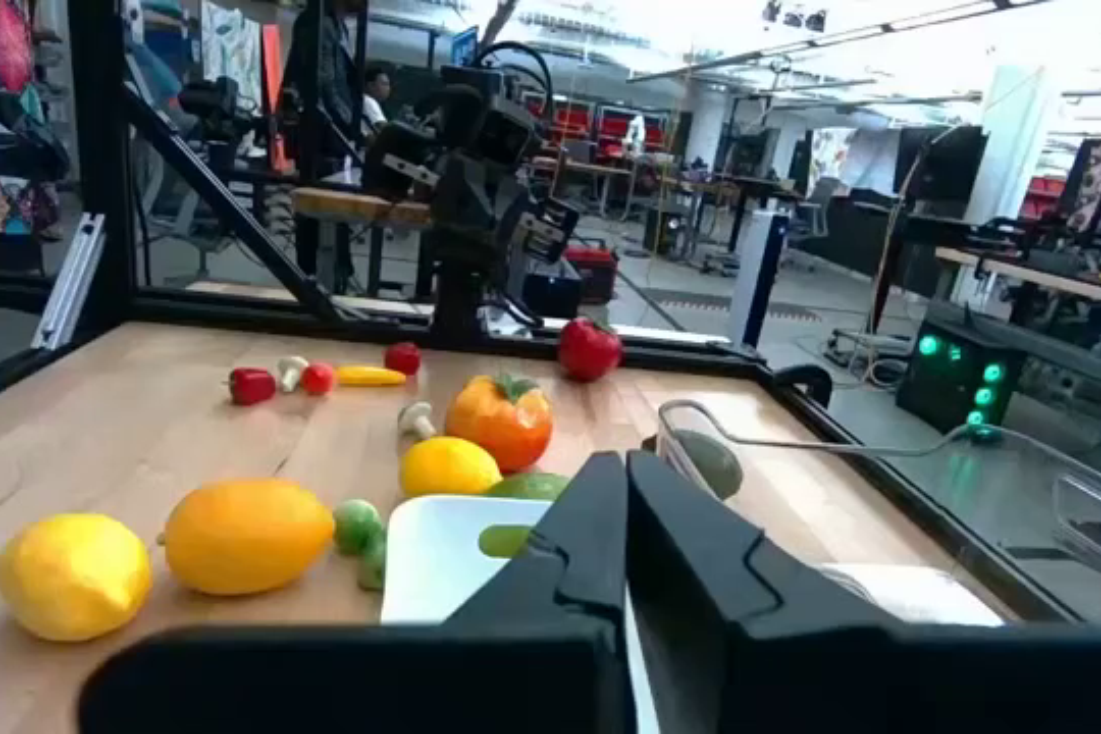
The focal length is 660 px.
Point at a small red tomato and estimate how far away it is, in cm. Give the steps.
Location: (590, 349)
Endpoints: (559, 349), (620, 349)
Span in pixels = 620 - 559 = 61 px
Actual span ≈ 7.1 cm
Distance = focal length * actual span / span in pixels = 660 * 7.1 / 61 = 76.8 cm
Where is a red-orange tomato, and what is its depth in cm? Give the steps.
Location: (500, 414)
Endpoints: (463, 390), (545, 445)
Span in pixels = sqrt((545 - 463)^2 + (445 - 390)^2) = 99 px
Actual span ≈ 7.6 cm
Distance = focal length * actual span / span in pixels = 660 * 7.6 / 99 = 50.7 cm
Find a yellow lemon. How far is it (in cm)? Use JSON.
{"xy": [74, 580], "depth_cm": 29.9}
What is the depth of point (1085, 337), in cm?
359.2
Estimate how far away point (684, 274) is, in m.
5.166
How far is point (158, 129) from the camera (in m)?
0.669
